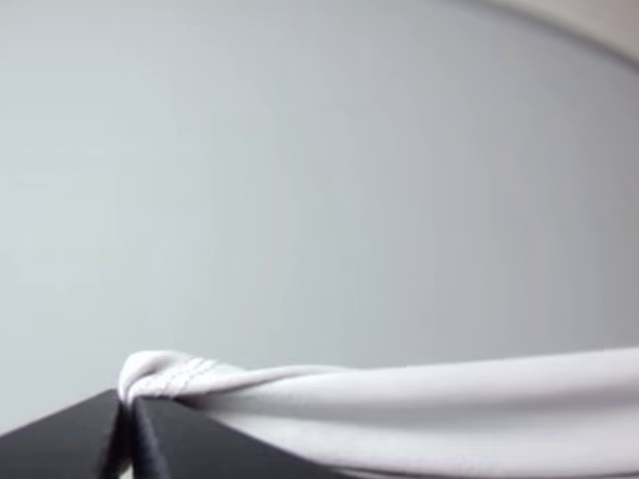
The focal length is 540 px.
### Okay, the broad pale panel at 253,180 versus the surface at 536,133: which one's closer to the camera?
the broad pale panel at 253,180

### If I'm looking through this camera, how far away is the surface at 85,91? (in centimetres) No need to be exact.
70 cm

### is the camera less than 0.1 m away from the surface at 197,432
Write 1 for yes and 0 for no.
1

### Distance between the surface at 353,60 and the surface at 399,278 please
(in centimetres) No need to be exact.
33 cm

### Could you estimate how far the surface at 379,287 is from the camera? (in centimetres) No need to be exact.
73 cm

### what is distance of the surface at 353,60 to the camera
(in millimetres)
790 mm

